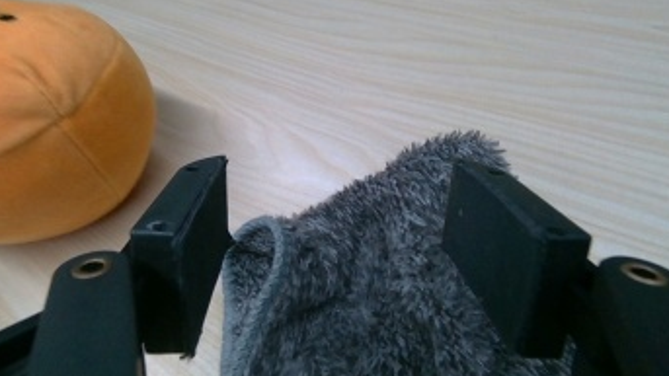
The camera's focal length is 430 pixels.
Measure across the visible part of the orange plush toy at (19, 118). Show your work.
Physical size ~ 10.2 cm
Edges: (19, 0), (19, 242)
Size in the image = 242 - 0 = 242 px
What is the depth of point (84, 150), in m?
0.168
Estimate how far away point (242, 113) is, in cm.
26.1
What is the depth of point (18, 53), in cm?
15.5
